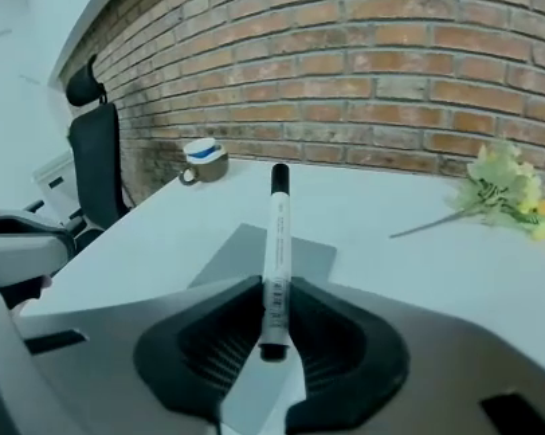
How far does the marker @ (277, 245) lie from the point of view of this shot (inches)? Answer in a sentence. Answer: The camera is 5.1 in from the marker @ (277, 245).
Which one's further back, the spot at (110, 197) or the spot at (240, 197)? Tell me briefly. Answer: Looks like the spot at (110, 197).
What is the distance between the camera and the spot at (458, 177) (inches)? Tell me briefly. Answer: Estimated at 15.7 in.
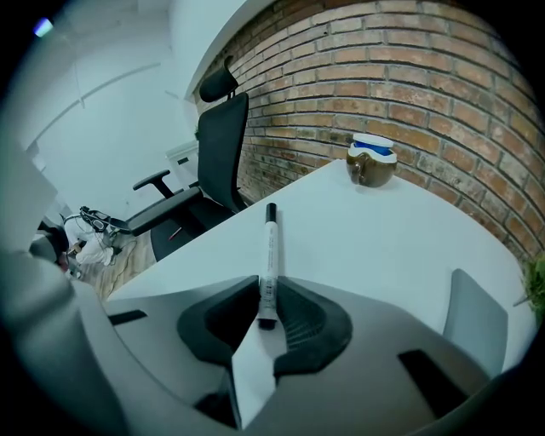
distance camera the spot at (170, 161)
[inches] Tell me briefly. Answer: Roughly 41.1 in.
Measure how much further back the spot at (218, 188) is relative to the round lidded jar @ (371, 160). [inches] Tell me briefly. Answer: 17.8 in more distance.
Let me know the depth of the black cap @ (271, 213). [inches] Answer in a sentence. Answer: The camera is 6.5 in from the black cap @ (271, 213).
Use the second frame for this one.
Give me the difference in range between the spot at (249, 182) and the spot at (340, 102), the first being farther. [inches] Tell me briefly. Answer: 35.5 in behind.
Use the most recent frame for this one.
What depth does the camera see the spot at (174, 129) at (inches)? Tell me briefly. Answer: Maybe 56.1 in.
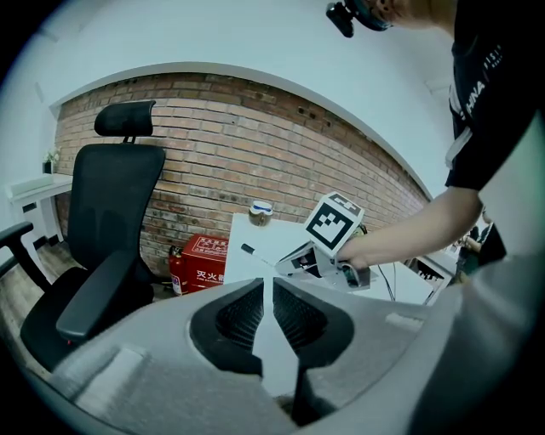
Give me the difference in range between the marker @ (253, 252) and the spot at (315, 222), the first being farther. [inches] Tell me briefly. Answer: Something like 5.7 in.
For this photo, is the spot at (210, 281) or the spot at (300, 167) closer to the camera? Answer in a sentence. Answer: It's the spot at (210, 281).
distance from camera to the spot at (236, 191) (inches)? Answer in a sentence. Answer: Its depth is about 27.3 in.
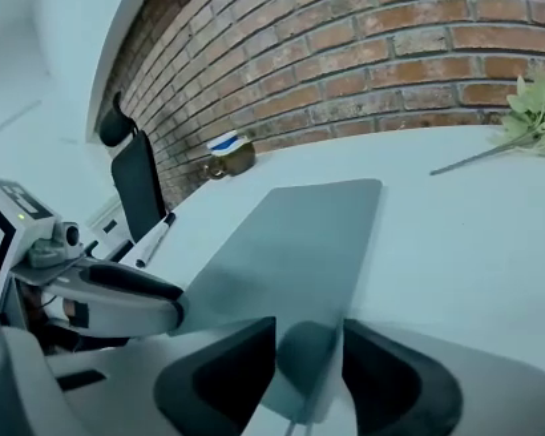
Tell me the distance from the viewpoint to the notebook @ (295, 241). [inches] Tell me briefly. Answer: Roughly 6.1 in from the viewpoint.
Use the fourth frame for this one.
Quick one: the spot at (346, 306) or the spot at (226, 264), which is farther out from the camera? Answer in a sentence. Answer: The spot at (226, 264) is farther.
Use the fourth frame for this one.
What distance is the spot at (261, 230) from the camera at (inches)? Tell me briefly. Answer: About 7.5 in from the camera.
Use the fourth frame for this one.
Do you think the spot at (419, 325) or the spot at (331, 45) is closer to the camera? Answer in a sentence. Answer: The spot at (419, 325) is in front.
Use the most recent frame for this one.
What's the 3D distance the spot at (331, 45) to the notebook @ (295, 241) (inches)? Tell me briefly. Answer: Straight line: 19.0 in.
